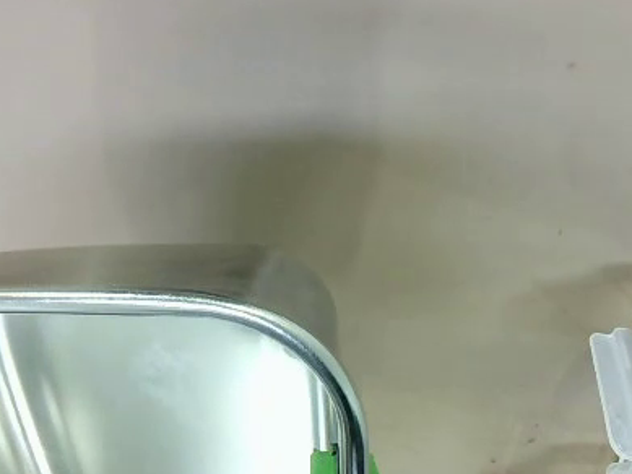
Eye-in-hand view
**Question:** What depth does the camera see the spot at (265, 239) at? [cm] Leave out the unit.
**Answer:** 30.5

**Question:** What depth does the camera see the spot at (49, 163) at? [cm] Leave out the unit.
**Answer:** 31.0

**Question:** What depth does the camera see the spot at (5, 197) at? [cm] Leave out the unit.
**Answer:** 31.8

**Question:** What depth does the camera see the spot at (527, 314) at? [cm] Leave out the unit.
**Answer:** 29.7

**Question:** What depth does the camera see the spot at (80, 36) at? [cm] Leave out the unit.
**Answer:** 29.4

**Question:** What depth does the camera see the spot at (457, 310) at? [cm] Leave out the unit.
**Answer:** 30.2

